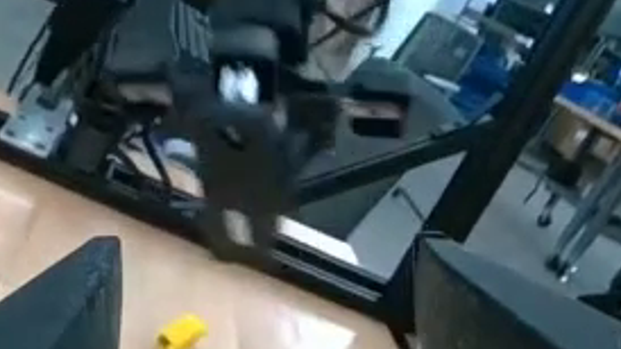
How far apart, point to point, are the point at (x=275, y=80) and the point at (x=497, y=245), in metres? About 4.164 m.
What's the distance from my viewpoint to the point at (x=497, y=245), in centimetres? About 440.6 cm.
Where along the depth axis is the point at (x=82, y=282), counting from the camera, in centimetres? About 8.5 cm.
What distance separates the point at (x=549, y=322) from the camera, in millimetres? About 82 mm.
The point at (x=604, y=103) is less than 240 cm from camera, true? No.
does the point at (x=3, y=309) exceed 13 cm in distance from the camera No.
